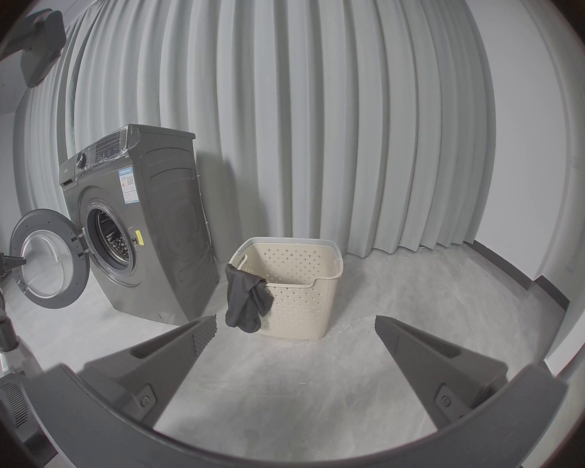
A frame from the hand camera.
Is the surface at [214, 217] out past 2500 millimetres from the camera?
no
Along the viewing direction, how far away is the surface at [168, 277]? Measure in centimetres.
53.3 centimetres
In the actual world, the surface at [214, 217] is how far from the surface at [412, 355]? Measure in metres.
1.106 metres
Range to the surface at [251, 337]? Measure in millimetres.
655 millimetres
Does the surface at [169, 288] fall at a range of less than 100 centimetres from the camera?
yes
